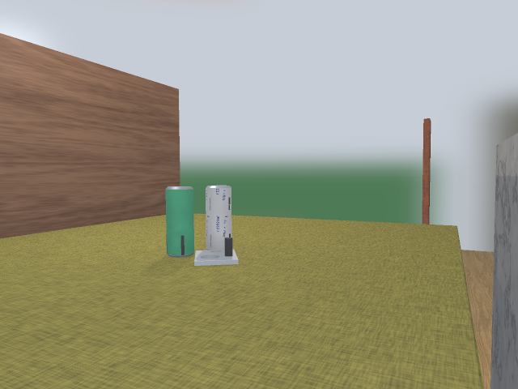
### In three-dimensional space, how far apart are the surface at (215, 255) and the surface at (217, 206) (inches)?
~4.2 inches

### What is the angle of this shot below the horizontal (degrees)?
~3 degrees

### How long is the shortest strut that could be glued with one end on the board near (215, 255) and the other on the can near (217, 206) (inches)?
~0.4 inches

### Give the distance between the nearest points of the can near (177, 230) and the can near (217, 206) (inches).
~1.3 inches

